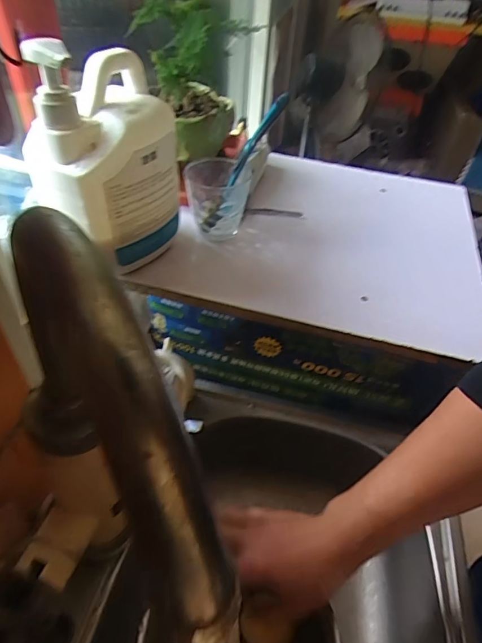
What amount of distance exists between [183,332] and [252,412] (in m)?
0.14

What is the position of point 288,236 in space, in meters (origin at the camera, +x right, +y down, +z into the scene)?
(0.062, -0.112, 0.554)

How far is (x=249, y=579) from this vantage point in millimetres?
389

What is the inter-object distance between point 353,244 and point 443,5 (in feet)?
3.58

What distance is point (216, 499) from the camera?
0.64 meters

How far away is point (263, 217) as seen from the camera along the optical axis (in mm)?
589

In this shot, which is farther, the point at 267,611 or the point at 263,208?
the point at 263,208

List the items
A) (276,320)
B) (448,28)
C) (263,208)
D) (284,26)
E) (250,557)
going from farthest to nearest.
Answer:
(448,28)
(284,26)
(263,208)
(276,320)
(250,557)

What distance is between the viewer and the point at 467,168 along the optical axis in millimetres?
1693

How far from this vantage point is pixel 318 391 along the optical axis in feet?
1.96

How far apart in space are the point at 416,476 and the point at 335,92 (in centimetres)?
127.0

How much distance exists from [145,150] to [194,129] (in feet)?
0.49

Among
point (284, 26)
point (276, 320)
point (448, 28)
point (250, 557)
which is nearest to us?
point (250, 557)

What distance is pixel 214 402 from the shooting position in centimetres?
59.0

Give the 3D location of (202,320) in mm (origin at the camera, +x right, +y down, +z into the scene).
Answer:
(-50, -2, 553)

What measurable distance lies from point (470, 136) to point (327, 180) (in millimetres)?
1467

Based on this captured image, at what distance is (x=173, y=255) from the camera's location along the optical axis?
533 millimetres

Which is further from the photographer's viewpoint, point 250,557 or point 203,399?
point 203,399

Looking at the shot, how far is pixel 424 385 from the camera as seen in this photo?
1.668 feet

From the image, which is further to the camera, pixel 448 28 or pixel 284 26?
pixel 448 28

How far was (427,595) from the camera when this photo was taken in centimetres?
45.3

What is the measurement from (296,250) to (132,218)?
0.22 metres

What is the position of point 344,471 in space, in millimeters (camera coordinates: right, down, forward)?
(162, 236, 665)
